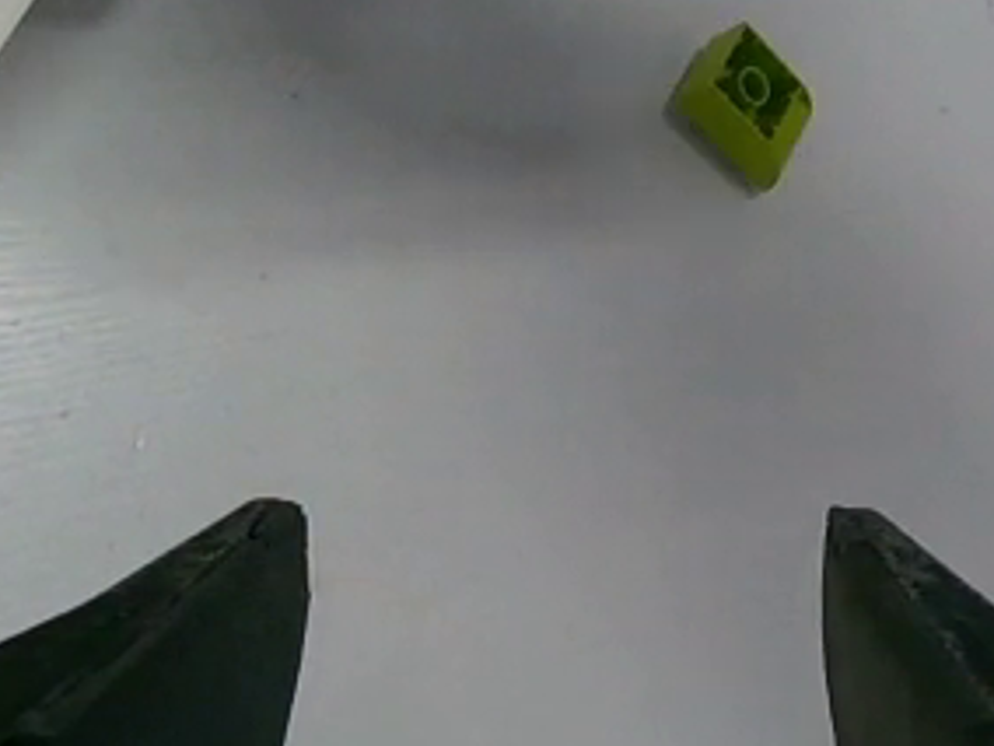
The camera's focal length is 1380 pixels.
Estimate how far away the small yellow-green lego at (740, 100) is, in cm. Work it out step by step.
Actual size ≈ 4.7 cm
Endpoints: (696, 56), (793, 152)
Size in pixels = sqrt((793 - 696)^2 + (152 - 56)^2) = 136 px
Depth = focal length * actual size / size in pixels = 1380 * 4.7 / 136 = 47.7 cm
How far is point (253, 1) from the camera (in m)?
0.38
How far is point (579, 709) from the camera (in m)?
0.41
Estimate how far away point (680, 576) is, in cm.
44.0
